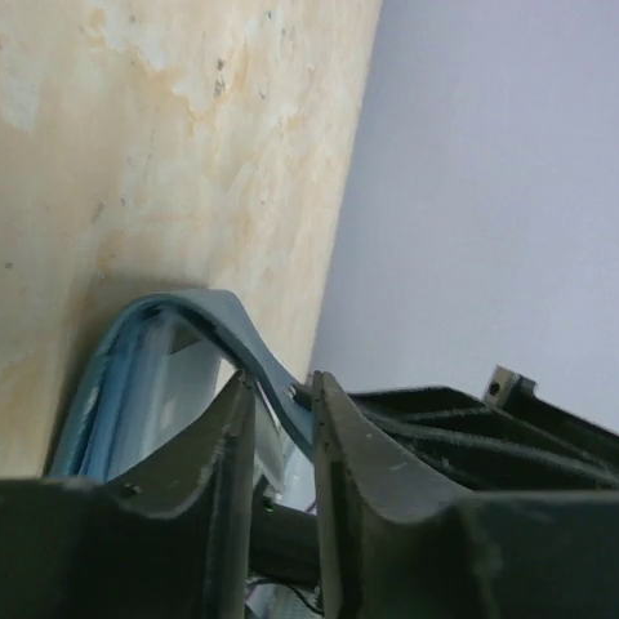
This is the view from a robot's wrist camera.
The forward offset of the arch seen at <152, 374> from the gripper's fingertips along the gripper's axis is 2 cm.
Lining my fingers up with the arch seen at <152, 374> takes a sideways move of 4 cm left.
